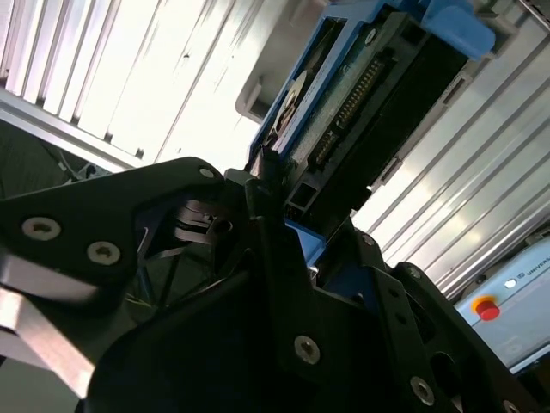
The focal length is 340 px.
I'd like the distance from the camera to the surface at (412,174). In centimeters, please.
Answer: Roughly 43.9 centimeters.
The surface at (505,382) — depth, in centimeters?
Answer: 9.0 centimeters or so.
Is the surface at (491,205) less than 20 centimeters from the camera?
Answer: no
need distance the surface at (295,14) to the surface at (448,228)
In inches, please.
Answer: That's roughly 13.8 inches.
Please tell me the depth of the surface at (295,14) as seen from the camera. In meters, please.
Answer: I'd estimate 0.337 meters.
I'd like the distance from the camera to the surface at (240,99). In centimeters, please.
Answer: Around 37.9 centimeters.
